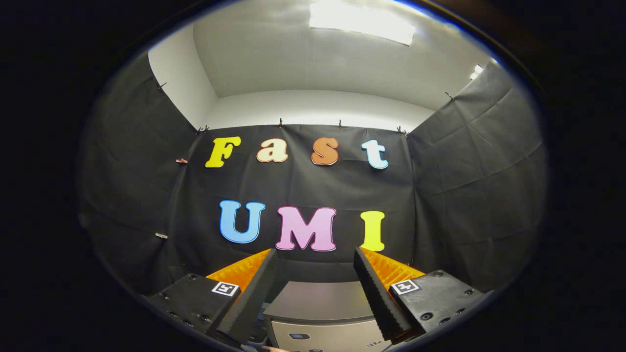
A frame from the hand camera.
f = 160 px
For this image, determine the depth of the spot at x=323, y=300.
36 centimetres.

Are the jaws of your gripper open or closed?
Open

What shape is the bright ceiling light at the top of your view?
Roughly rectangular

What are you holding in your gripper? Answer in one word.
Nothing

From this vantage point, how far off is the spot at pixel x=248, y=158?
113 centimetres.

